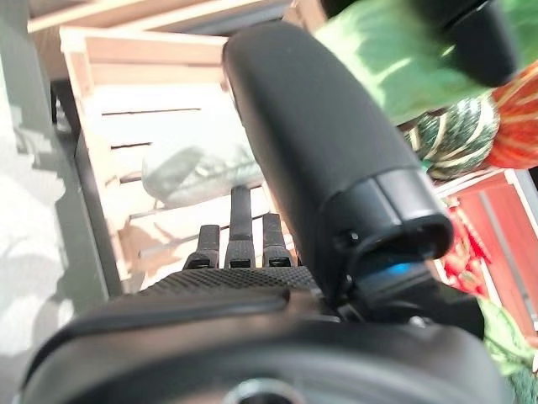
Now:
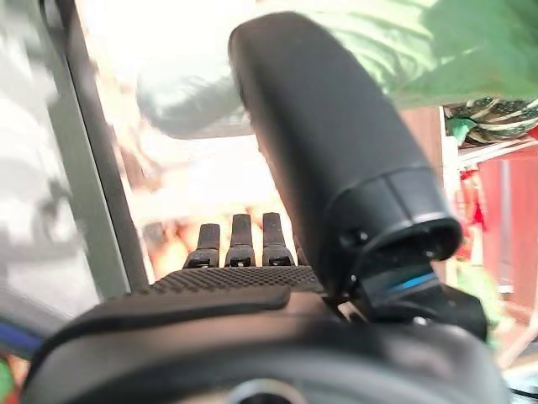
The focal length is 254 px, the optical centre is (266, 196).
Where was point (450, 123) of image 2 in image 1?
hidden
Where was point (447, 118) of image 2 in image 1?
hidden
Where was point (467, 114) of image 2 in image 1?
[419, 156]
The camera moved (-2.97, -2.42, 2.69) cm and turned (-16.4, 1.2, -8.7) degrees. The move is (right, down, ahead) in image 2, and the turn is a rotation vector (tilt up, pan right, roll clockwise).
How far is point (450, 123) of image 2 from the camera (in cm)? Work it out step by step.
In image 1: hidden, so can't triangulate
Depth ≈ 36.8 cm
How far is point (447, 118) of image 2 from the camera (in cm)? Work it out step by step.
In image 1: hidden, so can't triangulate
Depth ≈ 36.5 cm
